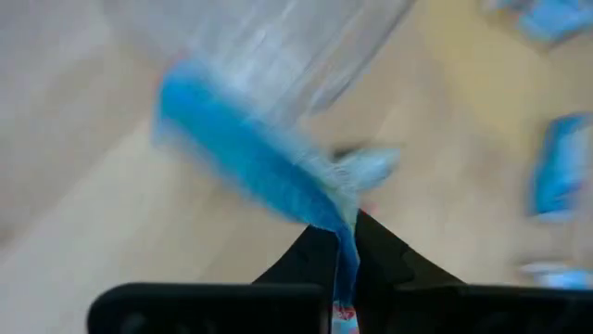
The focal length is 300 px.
The camera sees pixel (x=8, y=150) at a depth of 16.9 centimeters.
Of pixel (x=88, y=152) and pixel (x=447, y=124), the one in front from the camera's view is pixel (x=88, y=152).
The distance from the camera to pixel (x=49, y=90) is 18.3 centimeters.
The depth at pixel (x=484, y=238) is 29.4 centimeters.
The z-distance from the camera to pixel (x=51, y=159) is 17.5 centimeters.
Taking depth into account, pixel (x=484, y=238) and pixel (x=8, y=150) are 37.8 centimeters apart.
The segment joining pixel (x=51, y=159) and pixel (x=49, y=90) has a length of 4.4 centimeters.
Measured point to point, pixel (x=447, y=124) and pixel (x=88, y=152) are 31.6 centimeters apart.
